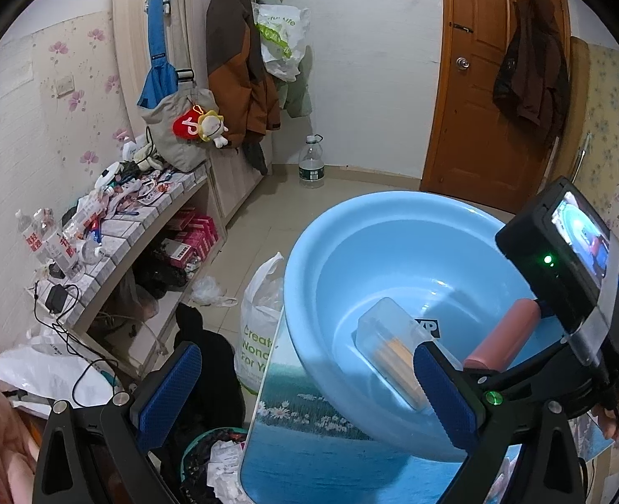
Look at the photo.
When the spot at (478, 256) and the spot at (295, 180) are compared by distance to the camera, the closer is the spot at (478, 256).
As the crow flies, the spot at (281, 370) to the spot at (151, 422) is fifteen centimetres.
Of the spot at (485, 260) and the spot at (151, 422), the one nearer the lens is the spot at (151, 422).
